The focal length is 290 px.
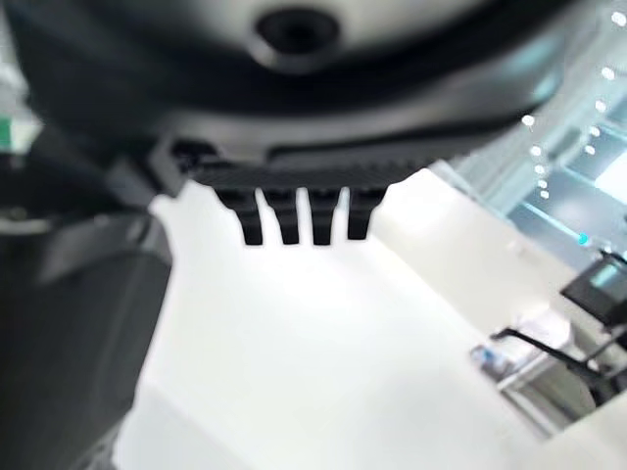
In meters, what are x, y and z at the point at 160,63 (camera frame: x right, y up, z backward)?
(-0.023, 0.028, -0.046)

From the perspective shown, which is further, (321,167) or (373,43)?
(321,167)

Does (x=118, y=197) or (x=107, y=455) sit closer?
(x=118, y=197)

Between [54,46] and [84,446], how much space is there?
9.0 cm

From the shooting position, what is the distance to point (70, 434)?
71mm

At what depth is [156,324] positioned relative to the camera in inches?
3.33

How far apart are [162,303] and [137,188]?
34 mm

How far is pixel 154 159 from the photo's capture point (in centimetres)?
6.1

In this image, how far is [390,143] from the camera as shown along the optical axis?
5.8 centimetres

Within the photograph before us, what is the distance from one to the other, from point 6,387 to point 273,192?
8.5 centimetres

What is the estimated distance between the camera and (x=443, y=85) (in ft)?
0.161

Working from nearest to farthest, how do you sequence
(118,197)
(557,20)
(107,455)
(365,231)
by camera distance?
1. (557,20)
2. (118,197)
3. (107,455)
4. (365,231)

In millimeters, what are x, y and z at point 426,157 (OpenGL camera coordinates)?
(24, 19, -62)

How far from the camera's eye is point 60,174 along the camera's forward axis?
6.1cm

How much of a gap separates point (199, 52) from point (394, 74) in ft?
0.101

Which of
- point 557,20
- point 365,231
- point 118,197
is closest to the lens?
point 557,20

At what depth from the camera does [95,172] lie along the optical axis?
0.061 m

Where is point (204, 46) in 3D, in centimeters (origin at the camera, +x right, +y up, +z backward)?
(-1.6, 3.0, -4.4)

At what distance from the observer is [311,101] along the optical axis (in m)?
0.050

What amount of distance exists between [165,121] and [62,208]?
1.17 inches

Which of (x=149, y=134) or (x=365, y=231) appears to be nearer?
(x=149, y=134)

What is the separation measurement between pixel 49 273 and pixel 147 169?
1.06 inches

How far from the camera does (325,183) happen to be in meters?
0.080
